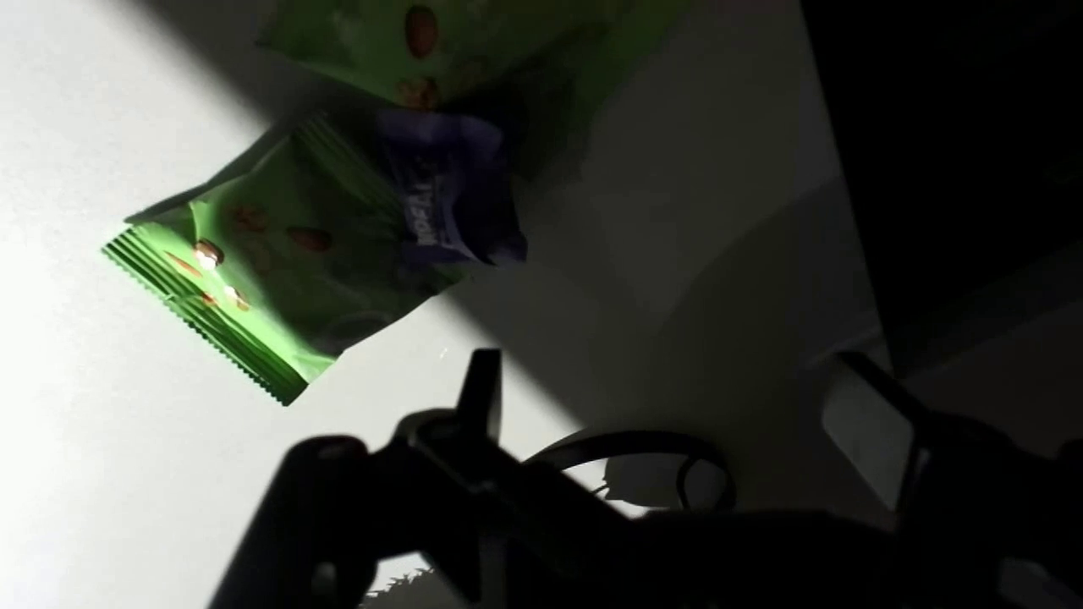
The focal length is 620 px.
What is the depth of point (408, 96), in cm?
19.0
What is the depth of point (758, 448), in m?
0.419
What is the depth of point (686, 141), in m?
0.243
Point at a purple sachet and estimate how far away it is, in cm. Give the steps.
Location: (456, 186)
Endpoints: (401, 196), (509, 174)
Size in pixels = √((509 - 401)² + (196 - 174)²) = 110 px
Physical size ≈ 3.8 cm
Depth = focal length · physical size / size in pixels = 620 · 3.8 / 110 = 21.4 cm
